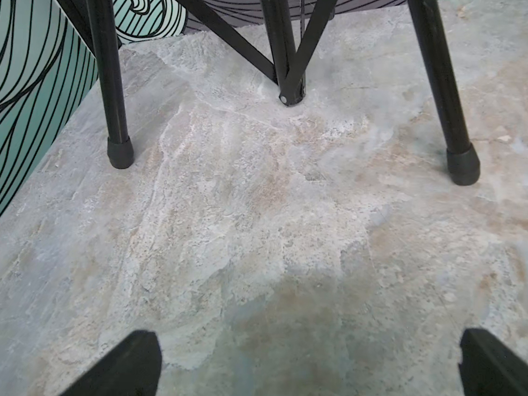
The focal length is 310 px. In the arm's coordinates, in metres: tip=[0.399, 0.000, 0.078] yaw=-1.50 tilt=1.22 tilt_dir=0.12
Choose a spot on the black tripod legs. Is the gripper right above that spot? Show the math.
Black tripod legs: at (109, 75)
Spot straight below the gripper: (332, 387)
Gap right in the image ≈ -0.137 m
Gap up in the image ≈ 0.160 m
Image right, in the arm's axes = (cos(yaw), sin(yaw)) = (cos(-1.50), sin(-1.50)) = (0.071, -0.997)
Image up, in the arm's axes = (-sin(yaw), cos(yaw)) = (0.997, 0.071)
Move = gap right * image right + gap up * image up = -0.137 * (0.071, -0.997) + 0.160 * (0.997, 0.071) = (0.150, 0.148) m
Target = tip + move = (0.399, 0.000) + (0.150, 0.148) = (0.549, 0.148) m
Length of the move = sqrt(0.150^2 + 0.148^2) = 0.211 m
Lined up (within 0.02 m)? 0.211 >= 0.02, so no
